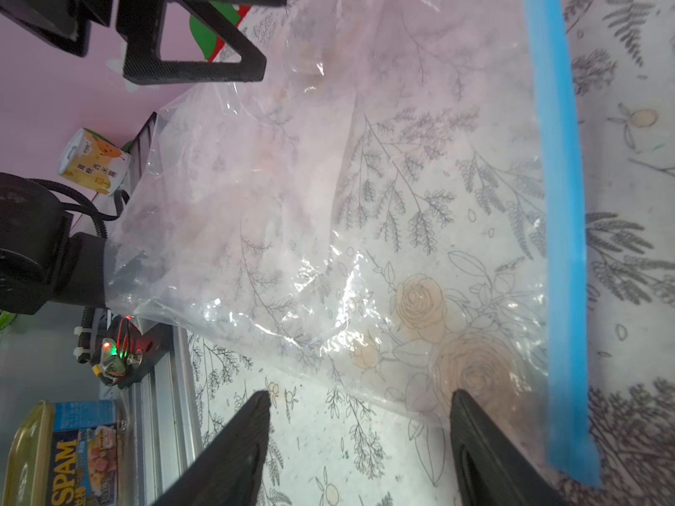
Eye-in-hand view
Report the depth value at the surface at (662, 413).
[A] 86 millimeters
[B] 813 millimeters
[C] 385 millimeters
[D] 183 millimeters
A
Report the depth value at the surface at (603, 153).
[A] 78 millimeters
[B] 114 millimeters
B
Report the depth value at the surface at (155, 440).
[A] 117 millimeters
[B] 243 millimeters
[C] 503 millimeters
B
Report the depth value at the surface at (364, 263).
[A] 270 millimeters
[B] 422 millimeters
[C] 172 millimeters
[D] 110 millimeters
C
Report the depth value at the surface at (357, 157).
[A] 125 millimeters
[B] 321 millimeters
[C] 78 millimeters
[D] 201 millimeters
D
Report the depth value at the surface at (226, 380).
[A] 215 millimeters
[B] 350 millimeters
A
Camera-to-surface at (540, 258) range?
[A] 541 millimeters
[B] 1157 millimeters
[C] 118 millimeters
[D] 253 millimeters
C
